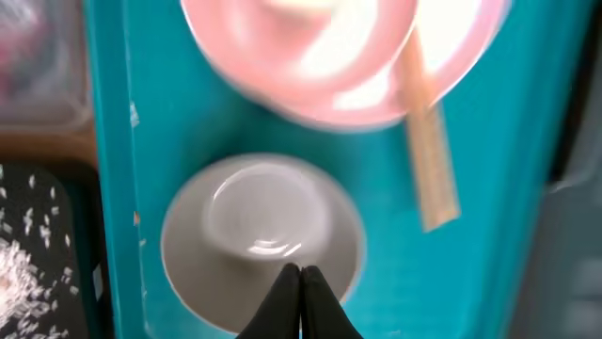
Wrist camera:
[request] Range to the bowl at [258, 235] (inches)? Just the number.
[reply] 8.8
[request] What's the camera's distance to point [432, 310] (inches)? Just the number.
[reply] 9.9
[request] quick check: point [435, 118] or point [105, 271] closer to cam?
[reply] point [435, 118]
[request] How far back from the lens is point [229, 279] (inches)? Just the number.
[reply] 8.4
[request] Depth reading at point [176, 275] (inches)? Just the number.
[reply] 7.2
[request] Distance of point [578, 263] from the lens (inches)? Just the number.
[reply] 7.9
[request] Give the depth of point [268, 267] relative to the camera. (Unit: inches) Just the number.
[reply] 9.0
